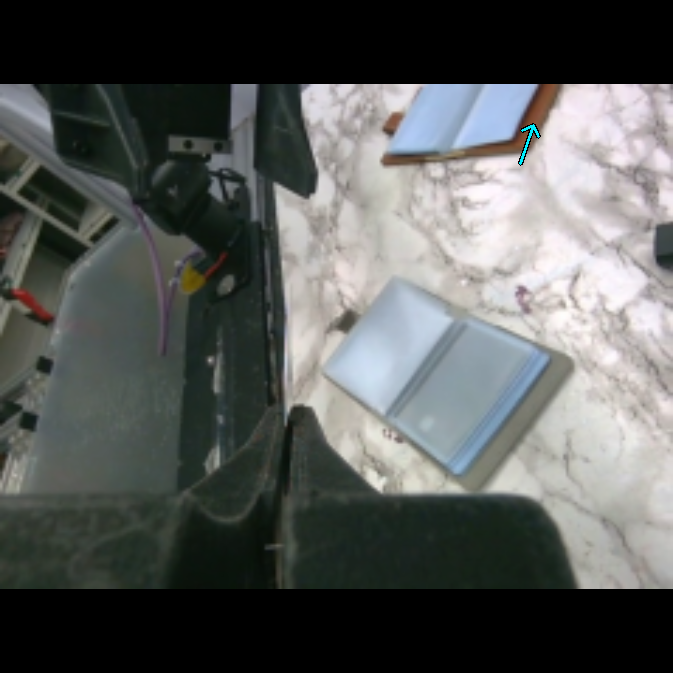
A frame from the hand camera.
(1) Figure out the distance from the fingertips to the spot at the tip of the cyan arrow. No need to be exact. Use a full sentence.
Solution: Right now, the spot at the tip of the cyan arrow is 35 centimetres from the gripper tips.
